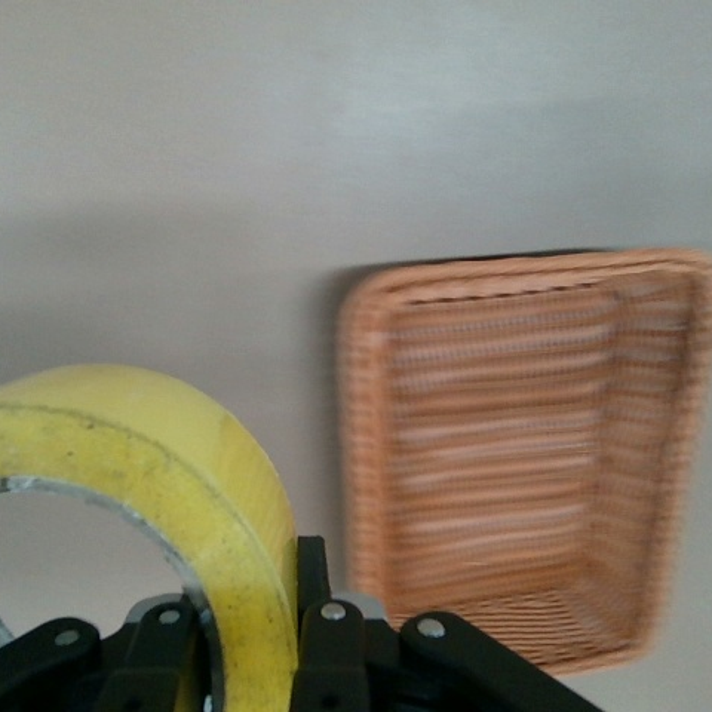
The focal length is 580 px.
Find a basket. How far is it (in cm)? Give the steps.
Pixel: (524, 392)
Edges: (345, 471), (690, 457)
Apparent size = sqrt((690 - 345)^2 + (471 - 457)^2) = 345 px
Real size ≈ 24.3 cm
Distance from the camera = focal length * real size / apparent size = 580 * 24.3 / 345 = 40.9 cm
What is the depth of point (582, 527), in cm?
48.3
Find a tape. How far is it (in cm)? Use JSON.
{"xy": [131, 441], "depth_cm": 10.8}
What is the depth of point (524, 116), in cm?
37.3
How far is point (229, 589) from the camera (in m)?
0.114
